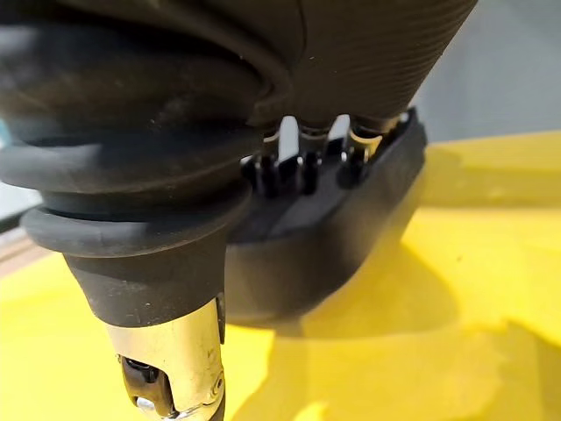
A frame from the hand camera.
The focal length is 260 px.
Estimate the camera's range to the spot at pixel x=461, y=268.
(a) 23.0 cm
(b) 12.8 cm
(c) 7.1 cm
(b) 12.8 cm

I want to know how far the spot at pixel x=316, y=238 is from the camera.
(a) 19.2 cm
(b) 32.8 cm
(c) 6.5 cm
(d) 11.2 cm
(d) 11.2 cm

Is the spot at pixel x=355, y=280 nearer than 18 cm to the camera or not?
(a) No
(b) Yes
(b) Yes

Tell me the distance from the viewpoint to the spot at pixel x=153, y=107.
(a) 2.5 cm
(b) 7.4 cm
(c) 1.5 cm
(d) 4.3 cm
(d) 4.3 cm

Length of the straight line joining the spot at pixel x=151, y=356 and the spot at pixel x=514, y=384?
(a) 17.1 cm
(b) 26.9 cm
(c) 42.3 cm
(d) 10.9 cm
(d) 10.9 cm

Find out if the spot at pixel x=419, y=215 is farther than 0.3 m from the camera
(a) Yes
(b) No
(b) No

